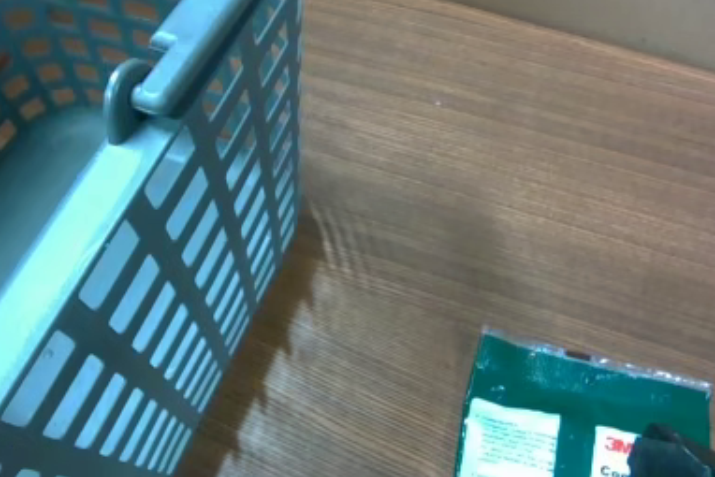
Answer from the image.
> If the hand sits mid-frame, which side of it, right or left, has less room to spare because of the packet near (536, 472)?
right
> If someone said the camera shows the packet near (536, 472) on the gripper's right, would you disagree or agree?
agree
